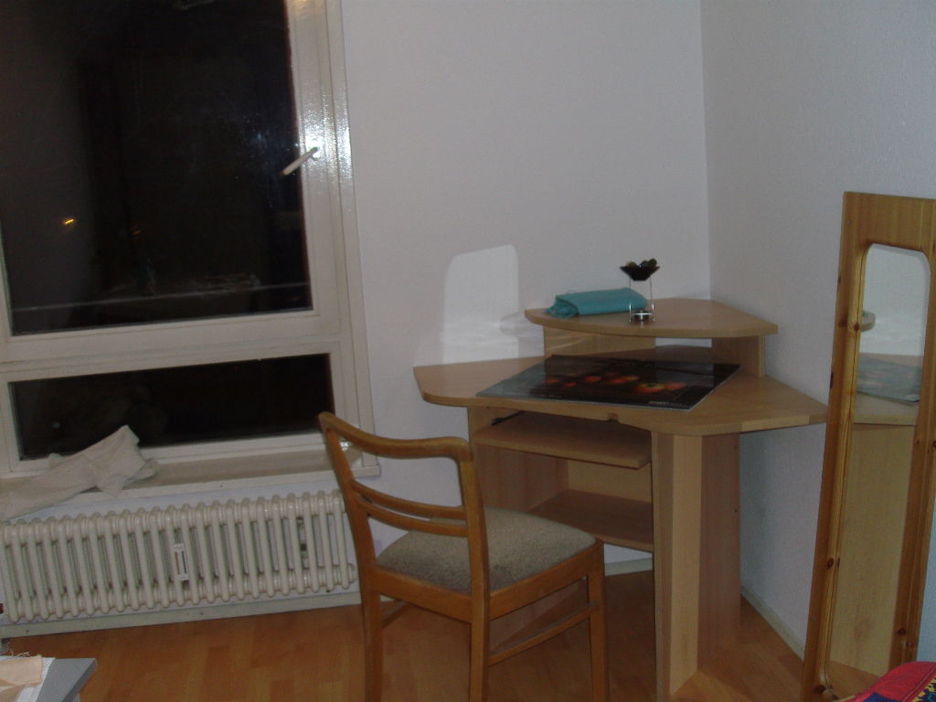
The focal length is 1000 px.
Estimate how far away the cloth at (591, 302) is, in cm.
298.5
